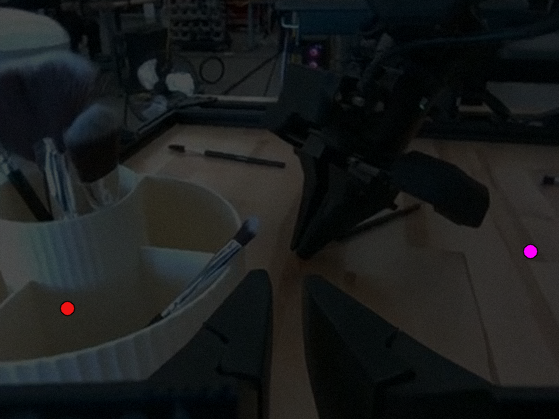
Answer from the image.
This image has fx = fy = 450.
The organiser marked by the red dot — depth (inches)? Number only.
6.6

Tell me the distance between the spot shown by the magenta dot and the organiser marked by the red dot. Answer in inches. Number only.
13.1

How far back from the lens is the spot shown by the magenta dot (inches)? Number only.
14.0

